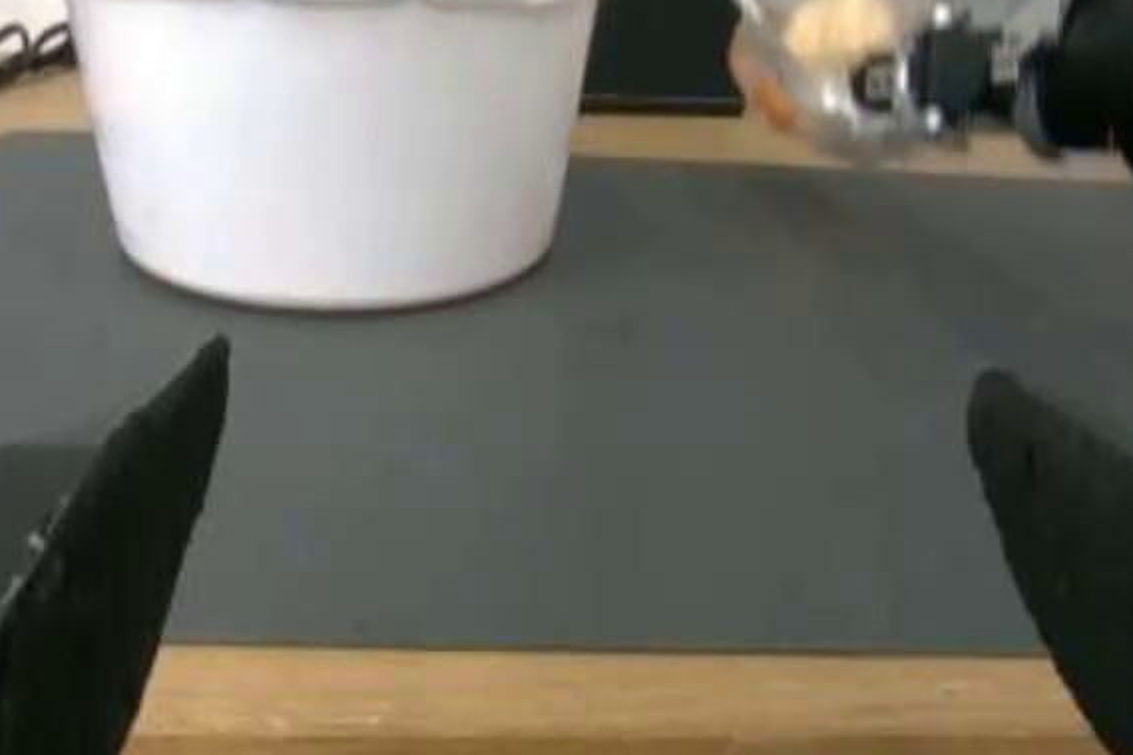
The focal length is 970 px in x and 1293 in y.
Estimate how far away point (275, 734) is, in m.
0.207
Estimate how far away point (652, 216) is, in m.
0.494
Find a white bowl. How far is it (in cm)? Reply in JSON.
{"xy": [333, 130], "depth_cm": 34.4}
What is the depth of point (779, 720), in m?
0.218
